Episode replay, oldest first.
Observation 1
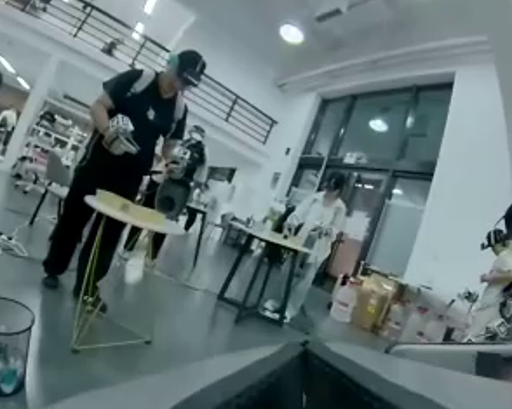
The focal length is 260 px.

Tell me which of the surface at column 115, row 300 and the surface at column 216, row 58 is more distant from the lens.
The surface at column 216, row 58, by depth.
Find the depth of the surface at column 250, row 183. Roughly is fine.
That's 742 centimetres.
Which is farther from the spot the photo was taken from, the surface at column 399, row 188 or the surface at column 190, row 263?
The surface at column 399, row 188 is the farther one.
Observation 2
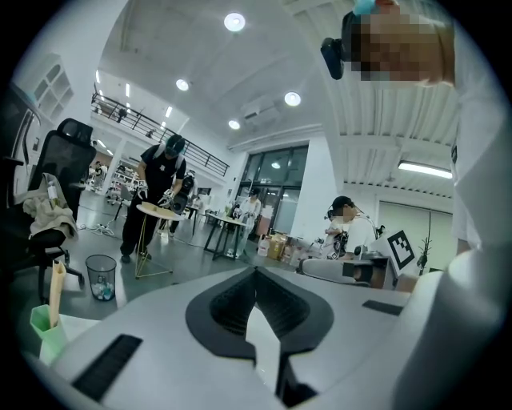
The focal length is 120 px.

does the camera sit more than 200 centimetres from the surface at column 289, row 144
yes
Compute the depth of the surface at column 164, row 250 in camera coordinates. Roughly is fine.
About 161 centimetres.
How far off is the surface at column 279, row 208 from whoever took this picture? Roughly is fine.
Estimated at 482 centimetres.
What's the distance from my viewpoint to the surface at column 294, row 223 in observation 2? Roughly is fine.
I'd say 383 centimetres.
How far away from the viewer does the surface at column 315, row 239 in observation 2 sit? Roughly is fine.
About 327 centimetres.
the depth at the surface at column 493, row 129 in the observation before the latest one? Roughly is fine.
Around 279 centimetres.
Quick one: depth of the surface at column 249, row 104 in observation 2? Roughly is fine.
The surface at column 249, row 104 in observation 2 sits about 425 centimetres away.
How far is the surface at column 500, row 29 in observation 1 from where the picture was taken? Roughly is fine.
It's about 99 centimetres away.
